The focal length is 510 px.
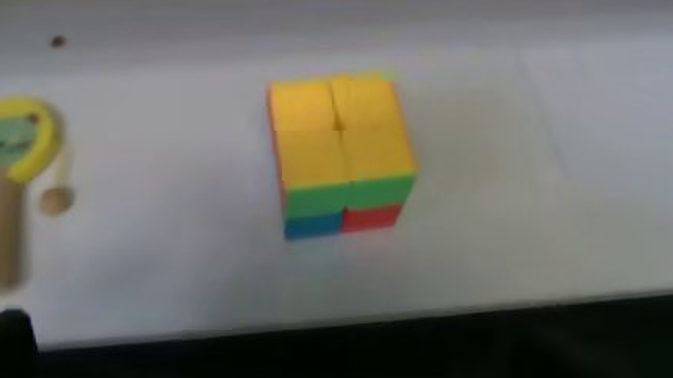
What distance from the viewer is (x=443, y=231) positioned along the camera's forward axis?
24.5 centimetres

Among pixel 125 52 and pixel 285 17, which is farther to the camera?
pixel 285 17

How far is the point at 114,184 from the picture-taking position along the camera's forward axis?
237mm

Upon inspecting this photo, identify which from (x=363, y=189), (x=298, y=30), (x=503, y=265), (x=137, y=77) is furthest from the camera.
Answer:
(x=298, y=30)

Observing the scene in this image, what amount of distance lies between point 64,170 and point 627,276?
10.48 inches

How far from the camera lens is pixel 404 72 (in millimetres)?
288

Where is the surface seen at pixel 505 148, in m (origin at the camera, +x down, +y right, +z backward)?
(-0.021, 0.085, -0.271)

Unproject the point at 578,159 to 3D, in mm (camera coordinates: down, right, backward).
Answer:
(-15, 121, -272)

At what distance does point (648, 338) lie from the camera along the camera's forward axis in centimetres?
29.5

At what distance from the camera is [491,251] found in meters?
0.243

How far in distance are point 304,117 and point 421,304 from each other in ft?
0.314

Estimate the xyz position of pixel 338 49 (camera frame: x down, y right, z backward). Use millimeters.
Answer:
(-80, 1, -291)

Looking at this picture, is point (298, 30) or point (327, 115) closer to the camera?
point (327, 115)

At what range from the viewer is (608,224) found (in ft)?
0.839

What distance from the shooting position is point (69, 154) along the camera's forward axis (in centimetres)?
24.1

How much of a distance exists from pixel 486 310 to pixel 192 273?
12.9 cm

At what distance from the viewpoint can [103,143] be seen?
0.247 meters

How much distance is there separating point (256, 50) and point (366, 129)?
11.4 cm

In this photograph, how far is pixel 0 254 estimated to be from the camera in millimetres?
212

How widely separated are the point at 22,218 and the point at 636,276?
28.0cm

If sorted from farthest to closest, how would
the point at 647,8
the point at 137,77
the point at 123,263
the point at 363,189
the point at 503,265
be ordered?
the point at 647,8 → the point at 137,77 → the point at 503,265 → the point at 123,263 → the point at 363,189

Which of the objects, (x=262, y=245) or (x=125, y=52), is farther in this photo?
(x=125, y=52)

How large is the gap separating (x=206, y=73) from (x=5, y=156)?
0.359 feet
